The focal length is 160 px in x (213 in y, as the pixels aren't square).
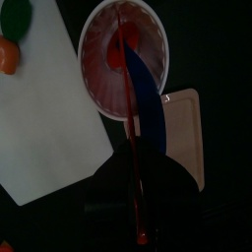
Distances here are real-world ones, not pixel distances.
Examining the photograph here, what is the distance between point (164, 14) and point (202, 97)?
0.153 metres

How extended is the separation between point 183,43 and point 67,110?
25.2 centimetres

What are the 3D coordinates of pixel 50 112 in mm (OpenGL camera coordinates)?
(-156, 19, -315)

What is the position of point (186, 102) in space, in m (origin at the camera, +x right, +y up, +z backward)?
(0.130, 0.037, -0.337)

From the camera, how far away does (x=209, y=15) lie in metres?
0.286

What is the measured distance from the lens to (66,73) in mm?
293

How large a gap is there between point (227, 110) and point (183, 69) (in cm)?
13.6

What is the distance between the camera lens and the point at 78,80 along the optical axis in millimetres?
298

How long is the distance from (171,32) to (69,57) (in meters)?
0.195

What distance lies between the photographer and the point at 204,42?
0.301 metres

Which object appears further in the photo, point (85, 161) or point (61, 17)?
point (85, 161)

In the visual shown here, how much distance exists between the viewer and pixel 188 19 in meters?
0.286

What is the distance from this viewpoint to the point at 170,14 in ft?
0.924

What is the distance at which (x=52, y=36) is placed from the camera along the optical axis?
0.270 meters

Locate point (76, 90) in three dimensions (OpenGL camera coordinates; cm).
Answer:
(-9.9, 5.2, -30.4)

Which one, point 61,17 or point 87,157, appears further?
point 87,157

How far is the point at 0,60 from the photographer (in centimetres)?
24.7

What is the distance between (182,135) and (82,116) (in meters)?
0.229

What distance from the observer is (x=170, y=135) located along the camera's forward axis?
0.359 m

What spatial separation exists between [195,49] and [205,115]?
11.5 cm
